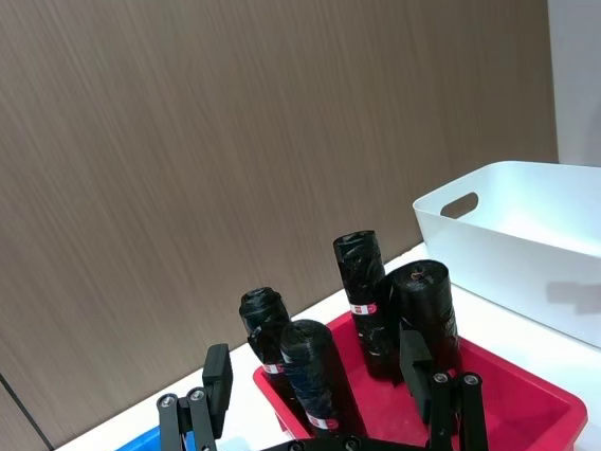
<question>Out of the surface at (554, 39) and the surface at (277, 128), which is closer in?</question>
<answer>the surface at (277, 128)</answer>
<question>distance camera the surface at (579, 13)</question>
<answer>0.707 meters</answer>
<question>Who's farther from the camera here, the surface at (283, 161) or the surface at (529, 148)?</question>
<answer>the surface at (529, 148)</answer>
<question>So how far away from us is the surface at (157, 130) in this picture?</question>
<answer>0.500 meters</answer>
